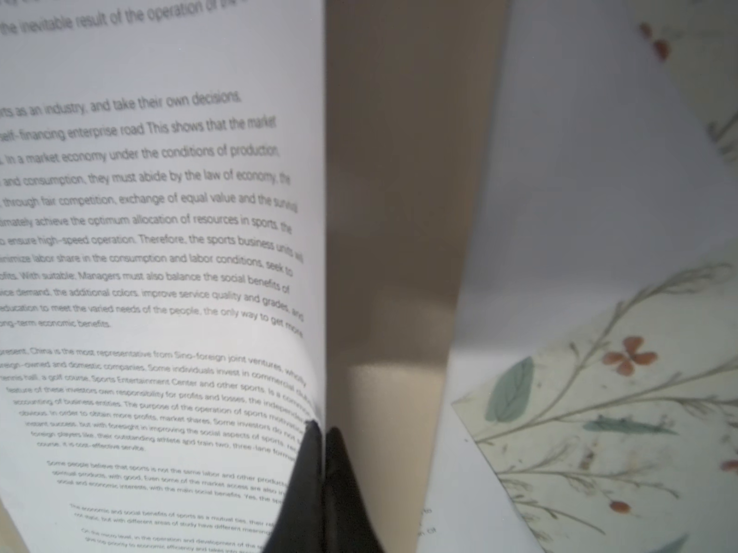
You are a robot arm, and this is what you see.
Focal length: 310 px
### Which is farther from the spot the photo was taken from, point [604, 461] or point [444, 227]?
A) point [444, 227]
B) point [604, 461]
B)

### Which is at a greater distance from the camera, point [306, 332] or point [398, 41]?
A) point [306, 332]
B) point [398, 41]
A)

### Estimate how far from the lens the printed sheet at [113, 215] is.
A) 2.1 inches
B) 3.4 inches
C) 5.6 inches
B)

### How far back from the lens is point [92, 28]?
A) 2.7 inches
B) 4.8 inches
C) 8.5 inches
A)

